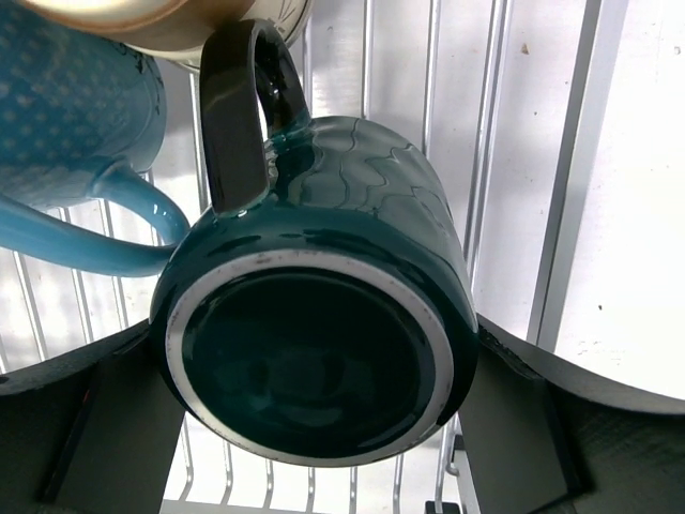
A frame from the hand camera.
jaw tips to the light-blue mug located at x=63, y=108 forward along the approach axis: 28mm
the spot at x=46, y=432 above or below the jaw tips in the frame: below
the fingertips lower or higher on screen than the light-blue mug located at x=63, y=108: lower
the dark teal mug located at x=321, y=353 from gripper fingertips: 55mm
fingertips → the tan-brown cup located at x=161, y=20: 97mm
